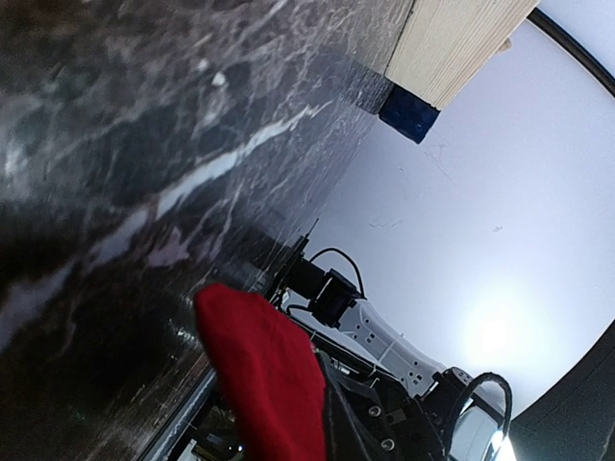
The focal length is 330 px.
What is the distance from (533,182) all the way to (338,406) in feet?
2.66

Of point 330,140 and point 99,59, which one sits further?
point 330,140

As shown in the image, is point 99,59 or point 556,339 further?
point 556,339

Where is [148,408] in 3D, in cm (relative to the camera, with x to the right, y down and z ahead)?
(-6.8, 8.0, 12.4)

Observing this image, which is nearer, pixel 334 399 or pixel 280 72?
pixel 280 72

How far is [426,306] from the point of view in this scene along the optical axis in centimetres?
80.2

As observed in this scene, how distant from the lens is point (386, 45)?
0.16m

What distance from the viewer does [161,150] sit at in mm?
38

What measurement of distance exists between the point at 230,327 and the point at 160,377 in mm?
57

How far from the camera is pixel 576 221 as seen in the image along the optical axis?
0.64 m

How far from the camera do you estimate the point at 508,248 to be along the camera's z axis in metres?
0.71

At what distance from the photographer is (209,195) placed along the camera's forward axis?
64 millimetres

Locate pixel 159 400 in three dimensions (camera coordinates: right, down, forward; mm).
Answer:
(-70, 84, 140)

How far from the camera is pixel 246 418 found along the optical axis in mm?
76

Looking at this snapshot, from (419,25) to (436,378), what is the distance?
460 mm

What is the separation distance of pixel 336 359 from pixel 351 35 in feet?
2.93

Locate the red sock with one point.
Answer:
[261,369]

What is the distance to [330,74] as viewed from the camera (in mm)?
91
